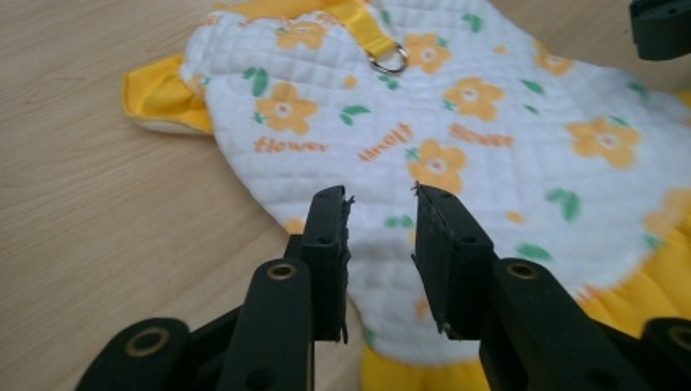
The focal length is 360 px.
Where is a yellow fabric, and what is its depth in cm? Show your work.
Pixel: (158, 101)
Opposite edges: (130, 116), (193, 94)
Size in the image = √((193 - 130)² + (116 - 94)²) = 67 px
Actual size ≈ 3.4 cm
Distance from the camera = focal length · actual size / size in the image = 360 · 3.4 / 67 = 18.3 cm
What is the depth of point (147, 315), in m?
0.137
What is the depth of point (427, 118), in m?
0.172
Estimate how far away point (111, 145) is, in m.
0.179
